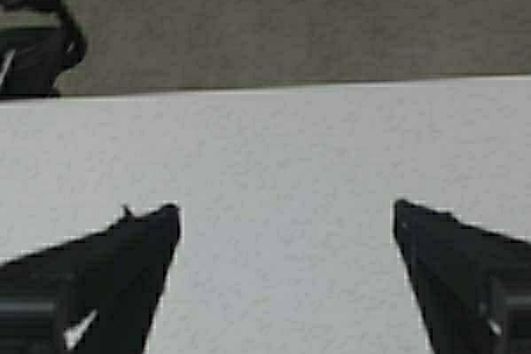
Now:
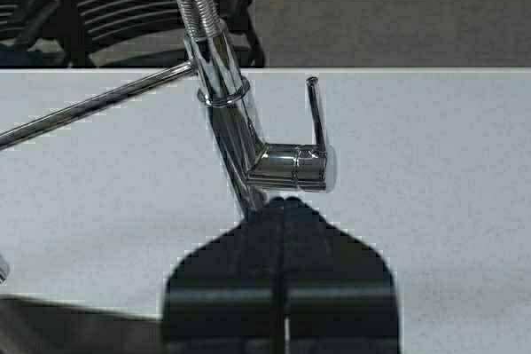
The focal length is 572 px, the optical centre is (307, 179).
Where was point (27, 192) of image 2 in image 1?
out of view
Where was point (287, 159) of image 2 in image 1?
out of view
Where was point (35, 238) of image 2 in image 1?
out of view
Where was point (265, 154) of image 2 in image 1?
out of view
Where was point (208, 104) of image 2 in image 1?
out of view
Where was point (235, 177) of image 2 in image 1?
out of view
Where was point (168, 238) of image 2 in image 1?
out of view
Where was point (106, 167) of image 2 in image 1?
out of view
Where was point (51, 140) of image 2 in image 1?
out of view
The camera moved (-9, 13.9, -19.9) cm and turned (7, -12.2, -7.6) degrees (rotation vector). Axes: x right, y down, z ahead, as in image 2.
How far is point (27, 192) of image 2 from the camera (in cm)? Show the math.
Match in image 1: out of view, so can't triangulate
Depth ≈ 66.2 cm
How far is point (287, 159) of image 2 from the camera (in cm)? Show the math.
Match in image 1: out of view, so can't triangulate
Depth ≈ 44.7 cm
